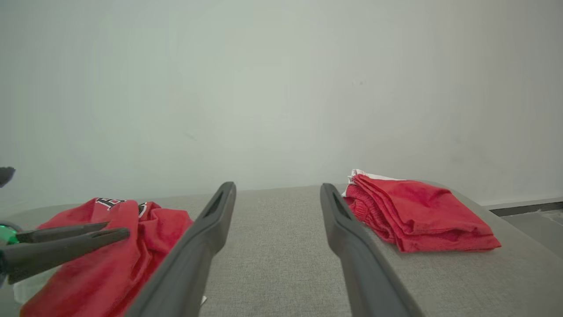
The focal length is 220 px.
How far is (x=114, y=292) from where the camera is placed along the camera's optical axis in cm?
17.7

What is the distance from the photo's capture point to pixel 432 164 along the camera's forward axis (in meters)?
0.722

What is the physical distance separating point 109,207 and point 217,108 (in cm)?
43.6

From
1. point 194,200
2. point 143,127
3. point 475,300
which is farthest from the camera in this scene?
point 143,127

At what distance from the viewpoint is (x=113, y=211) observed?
0.251 metres

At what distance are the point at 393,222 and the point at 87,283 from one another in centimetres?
31.7

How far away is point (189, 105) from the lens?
0.644 metres

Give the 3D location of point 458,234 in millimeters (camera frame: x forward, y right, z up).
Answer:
(253, 217, -91)

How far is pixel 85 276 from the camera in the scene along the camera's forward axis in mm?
175

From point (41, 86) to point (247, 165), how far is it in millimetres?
676

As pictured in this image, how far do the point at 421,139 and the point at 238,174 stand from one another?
610 mm

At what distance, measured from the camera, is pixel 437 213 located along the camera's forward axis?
0.286 m

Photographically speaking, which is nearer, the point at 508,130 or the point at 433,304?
the point at 433,304

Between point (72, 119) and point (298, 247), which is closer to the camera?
point (298, 247)

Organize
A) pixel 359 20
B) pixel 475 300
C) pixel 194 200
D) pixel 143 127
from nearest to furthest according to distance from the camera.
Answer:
pixel 475 300 < pixel 194 200 < pixel 359 20 < pixel 143 127

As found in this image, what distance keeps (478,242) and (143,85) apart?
0.808 m

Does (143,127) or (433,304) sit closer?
(433,304)

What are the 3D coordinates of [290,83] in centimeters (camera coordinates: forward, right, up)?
(62.7, 3.0, 22.0)

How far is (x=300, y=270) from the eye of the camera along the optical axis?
24.7 cm

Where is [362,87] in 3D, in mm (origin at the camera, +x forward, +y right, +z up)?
(632, 245, 212)

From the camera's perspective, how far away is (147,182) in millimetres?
730

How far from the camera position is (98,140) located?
0.679 m

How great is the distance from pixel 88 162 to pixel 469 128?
1264 millimetres
